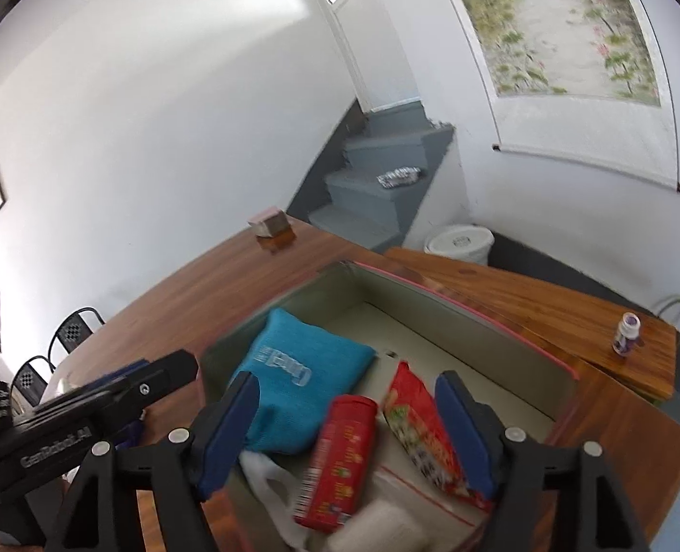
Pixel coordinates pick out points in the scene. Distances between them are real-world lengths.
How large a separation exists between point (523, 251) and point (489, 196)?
298 mm

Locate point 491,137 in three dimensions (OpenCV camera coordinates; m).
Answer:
(0.619, -0.589, 1.021)

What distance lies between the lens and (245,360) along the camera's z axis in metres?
0.22

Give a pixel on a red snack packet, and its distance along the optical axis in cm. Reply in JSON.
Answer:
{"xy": [424, 431], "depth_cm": 14.9}

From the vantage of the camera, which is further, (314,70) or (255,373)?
(314,70)

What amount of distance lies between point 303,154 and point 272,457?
200.4 centimetres

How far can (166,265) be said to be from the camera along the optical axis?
1.81 meters

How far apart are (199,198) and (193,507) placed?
2.02 meters

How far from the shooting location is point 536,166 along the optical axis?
881 mm

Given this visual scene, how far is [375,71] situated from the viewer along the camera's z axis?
157.7 cm

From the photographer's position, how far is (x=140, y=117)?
1399mm

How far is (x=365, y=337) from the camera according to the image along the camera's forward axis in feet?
0.90

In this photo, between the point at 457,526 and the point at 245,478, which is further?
the point at 245,478

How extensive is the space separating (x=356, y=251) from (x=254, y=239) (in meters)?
0.36

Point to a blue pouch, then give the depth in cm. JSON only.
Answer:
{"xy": [295, 374], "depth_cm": 20.9}

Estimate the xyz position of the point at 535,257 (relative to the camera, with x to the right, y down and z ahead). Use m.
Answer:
(0.845, -0.095, 1.082)

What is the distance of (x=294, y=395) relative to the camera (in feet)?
0.64

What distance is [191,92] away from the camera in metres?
1.48

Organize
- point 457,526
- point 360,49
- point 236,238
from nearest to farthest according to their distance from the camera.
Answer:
1. point 457,526
2. point 236,238
3. point 360,49

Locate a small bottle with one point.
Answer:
[626, 333]
